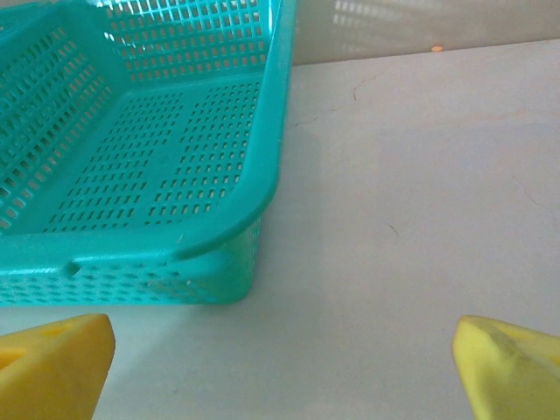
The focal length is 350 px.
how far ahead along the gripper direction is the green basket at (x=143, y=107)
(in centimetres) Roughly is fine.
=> 33 cm
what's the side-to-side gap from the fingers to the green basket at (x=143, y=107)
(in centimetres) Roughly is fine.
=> Left by 16 cm
